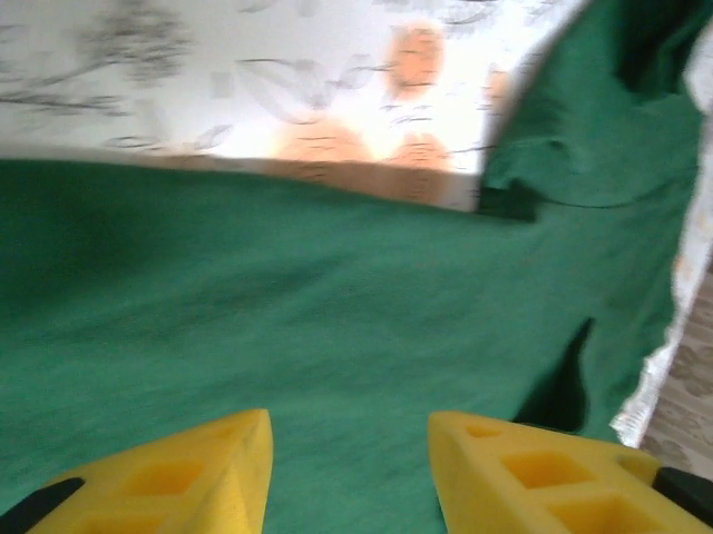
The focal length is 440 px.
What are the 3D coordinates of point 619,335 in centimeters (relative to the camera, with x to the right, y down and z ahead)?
(20.4, 5.3, 33.8)

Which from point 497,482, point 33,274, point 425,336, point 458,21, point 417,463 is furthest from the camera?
point 417,463

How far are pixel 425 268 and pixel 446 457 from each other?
0.313 ft

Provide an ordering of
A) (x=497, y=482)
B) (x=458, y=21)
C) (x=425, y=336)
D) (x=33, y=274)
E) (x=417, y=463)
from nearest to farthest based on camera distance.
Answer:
(x=497, y=482) → (x=33, y=274) → (x=458, y=21) → (x=425, y=336) → (x=417, y=463)

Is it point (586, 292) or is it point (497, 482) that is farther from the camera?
point (586, 292)

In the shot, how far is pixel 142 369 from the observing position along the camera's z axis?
114mm

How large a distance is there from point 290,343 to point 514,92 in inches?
5.22

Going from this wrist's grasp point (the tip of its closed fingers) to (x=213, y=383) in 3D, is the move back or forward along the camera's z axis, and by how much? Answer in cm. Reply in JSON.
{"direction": "forward", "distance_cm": 3.5}

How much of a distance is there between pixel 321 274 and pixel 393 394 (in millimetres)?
75

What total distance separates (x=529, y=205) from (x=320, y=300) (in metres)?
0.104

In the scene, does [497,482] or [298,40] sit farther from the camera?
[298,40]

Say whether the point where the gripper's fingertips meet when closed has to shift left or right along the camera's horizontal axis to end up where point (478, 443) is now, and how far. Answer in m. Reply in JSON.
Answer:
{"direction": "right", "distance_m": 0.019}

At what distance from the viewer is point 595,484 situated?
0.061 metres

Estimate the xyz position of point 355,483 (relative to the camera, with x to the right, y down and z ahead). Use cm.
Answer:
(-0.2, 9.6, 19.2)

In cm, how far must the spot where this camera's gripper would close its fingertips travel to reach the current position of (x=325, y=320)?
5.9

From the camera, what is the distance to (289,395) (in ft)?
0.491

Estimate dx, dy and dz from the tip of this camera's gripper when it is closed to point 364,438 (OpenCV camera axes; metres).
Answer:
(0.000, 0.039, 0.092)

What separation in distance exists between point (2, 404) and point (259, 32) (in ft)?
0.352

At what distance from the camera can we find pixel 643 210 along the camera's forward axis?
283 millimetres

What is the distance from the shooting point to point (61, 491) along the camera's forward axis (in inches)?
2.39

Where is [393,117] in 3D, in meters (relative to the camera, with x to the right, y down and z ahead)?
(0.011, -0.050, 0.143)

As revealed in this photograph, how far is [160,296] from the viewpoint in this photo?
111mm

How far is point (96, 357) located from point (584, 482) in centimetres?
10.7

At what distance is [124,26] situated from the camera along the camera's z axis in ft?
0.301

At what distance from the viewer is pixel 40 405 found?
0.102m

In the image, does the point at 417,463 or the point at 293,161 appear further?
the point at 417,463

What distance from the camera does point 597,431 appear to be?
36.8 centimetres
